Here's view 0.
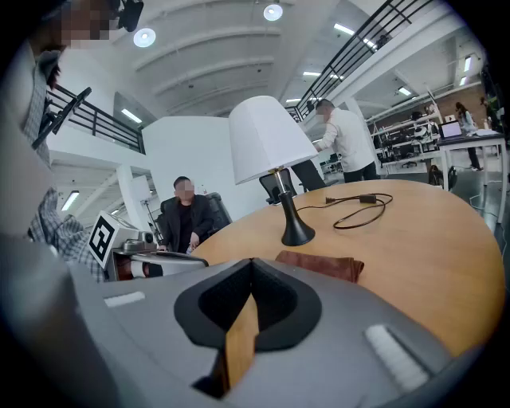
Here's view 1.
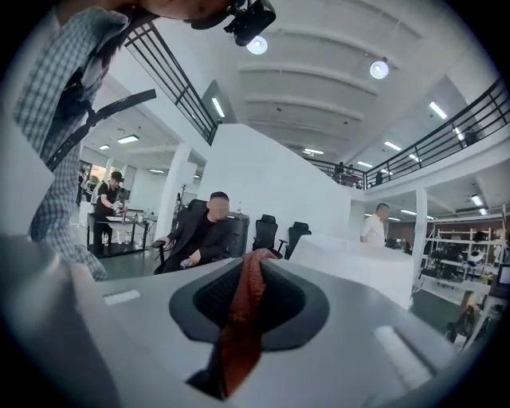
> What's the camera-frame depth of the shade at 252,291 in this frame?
About 0.09 m
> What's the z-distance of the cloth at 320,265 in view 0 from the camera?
About 0.16 m
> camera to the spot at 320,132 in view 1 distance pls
About 4.33 m
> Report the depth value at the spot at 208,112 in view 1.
About 2.82 m
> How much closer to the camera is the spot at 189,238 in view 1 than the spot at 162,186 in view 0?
1.44 m
